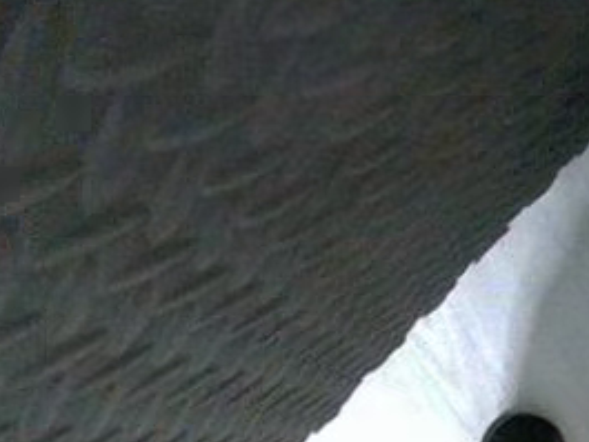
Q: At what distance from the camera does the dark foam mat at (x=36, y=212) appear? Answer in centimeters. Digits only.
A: 15.8
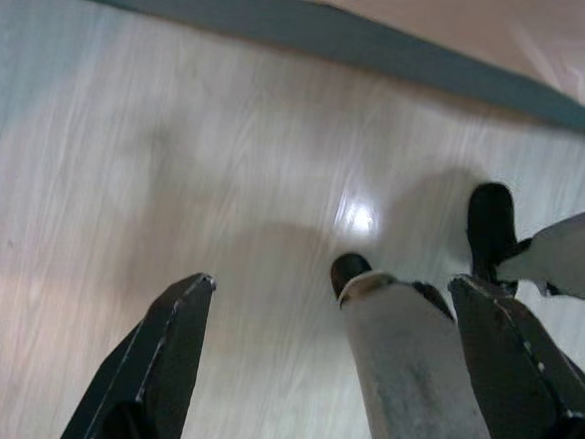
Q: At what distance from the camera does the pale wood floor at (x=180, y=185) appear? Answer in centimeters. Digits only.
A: 63.3
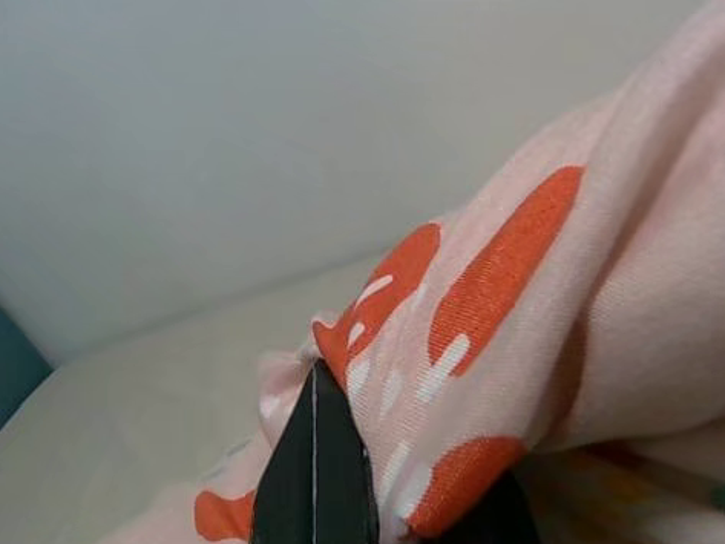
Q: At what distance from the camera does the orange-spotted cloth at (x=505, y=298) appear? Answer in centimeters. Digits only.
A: 6.7
